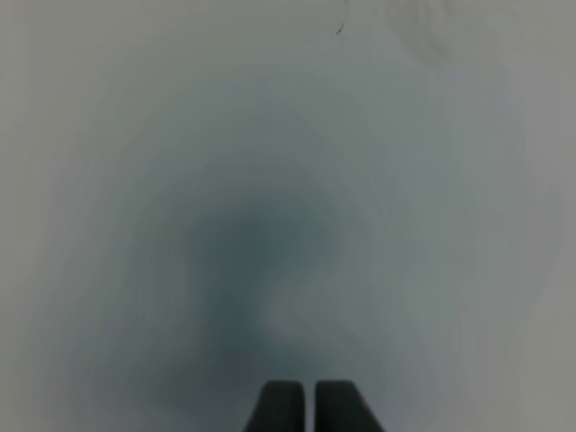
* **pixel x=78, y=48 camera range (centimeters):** 29.5
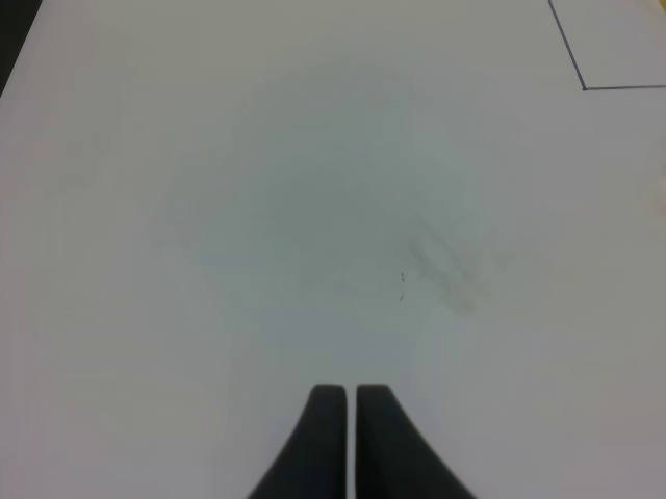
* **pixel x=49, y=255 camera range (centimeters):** 41.7
